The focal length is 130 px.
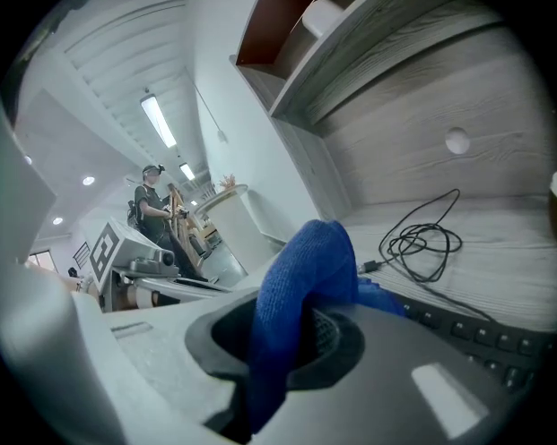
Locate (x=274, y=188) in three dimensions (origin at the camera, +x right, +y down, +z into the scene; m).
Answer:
(-0.025, -0.237, 0.919)

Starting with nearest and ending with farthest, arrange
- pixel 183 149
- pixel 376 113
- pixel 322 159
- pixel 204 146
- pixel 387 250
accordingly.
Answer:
pixel 387 250 < pixel 376 113 < pixel 322 159 < pixel 204 146 < pixel 183 149

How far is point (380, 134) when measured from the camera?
227 mm

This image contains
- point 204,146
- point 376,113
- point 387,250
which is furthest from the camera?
point 204,146

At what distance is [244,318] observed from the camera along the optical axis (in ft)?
0.236

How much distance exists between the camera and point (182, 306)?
5.5 centimetres

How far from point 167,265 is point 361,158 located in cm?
45.5

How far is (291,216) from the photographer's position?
0.948 m

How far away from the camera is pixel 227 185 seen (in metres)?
1.416

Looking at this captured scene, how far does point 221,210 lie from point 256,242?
36.5cm

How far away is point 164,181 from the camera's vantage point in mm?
2970

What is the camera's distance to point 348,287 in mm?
96

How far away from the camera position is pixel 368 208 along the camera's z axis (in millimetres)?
338

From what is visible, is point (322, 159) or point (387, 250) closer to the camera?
point (387, 250)

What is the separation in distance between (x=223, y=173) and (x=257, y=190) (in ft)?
3.896

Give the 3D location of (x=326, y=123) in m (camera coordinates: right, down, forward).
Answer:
(0.134, -0.275, 0.311)

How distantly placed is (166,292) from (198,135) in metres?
3.467

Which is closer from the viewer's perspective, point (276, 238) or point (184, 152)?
point (276, 238)

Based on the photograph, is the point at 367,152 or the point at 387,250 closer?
the point at 387,250

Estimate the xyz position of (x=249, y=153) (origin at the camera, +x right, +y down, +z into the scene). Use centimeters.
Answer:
(-21.5, -51.6, 93.2)

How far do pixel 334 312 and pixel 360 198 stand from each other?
1.273 feet

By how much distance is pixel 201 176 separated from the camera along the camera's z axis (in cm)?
381.5

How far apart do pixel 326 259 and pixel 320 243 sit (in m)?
0.012
